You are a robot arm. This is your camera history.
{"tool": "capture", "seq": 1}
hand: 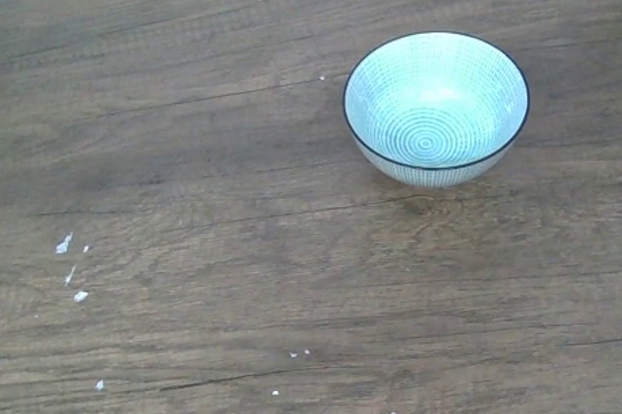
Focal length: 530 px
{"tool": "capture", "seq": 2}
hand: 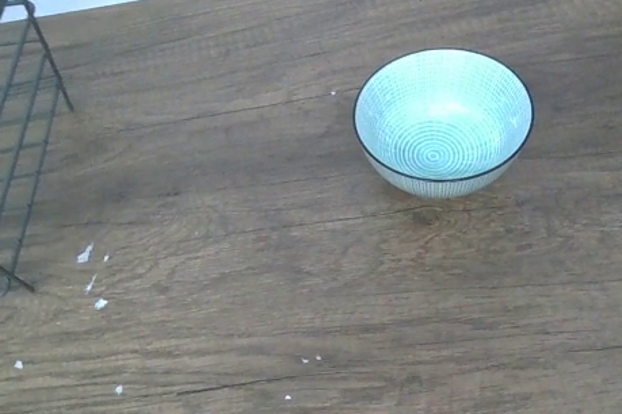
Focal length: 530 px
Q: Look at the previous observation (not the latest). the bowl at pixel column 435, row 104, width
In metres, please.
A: 0.110 metres
